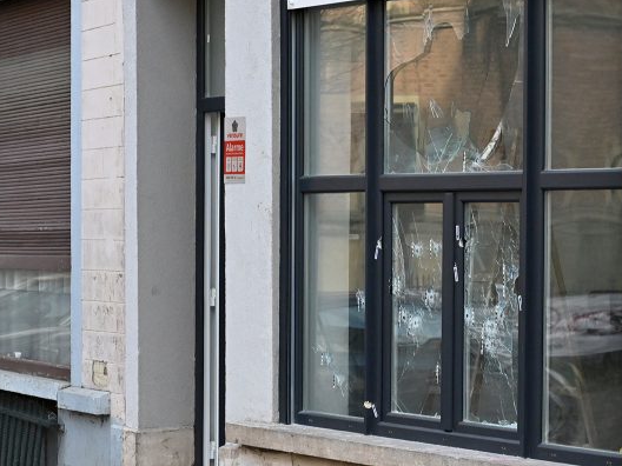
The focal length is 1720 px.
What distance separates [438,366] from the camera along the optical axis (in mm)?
8587

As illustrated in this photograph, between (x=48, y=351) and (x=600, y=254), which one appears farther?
(x=48, y=351)

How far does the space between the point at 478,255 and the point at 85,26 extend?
13.1 ft

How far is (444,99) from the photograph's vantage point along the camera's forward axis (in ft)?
28.1

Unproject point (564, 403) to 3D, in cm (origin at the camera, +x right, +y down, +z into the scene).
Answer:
(116, 78, 785)

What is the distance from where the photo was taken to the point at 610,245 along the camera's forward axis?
25.1 ft

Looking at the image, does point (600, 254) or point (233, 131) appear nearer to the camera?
point (600, 254)

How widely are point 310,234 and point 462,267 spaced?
1.27m

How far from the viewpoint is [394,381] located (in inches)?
350

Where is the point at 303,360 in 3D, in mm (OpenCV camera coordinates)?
(-42, 702, 9452)

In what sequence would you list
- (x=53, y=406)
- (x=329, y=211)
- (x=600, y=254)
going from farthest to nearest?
(x=53, y=406)
(x=329, y=211)
(x=600, y=254)

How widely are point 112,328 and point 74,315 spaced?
0.54 meters

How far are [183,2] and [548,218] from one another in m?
3.71

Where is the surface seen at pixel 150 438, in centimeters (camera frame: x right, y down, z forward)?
(-100, 127, 1066)

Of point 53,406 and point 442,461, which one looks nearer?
point 442,461

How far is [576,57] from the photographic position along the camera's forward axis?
780 centimetres

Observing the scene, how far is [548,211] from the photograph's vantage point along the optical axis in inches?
313

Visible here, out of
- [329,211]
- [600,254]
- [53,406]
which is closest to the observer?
[600,254]

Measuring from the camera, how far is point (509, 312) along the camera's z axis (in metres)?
8.20

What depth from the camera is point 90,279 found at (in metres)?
11.2

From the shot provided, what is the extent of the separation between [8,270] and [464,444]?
543 centimetres

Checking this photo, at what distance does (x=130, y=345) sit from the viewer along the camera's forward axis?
1071 cm

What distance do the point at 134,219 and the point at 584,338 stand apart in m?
3.74
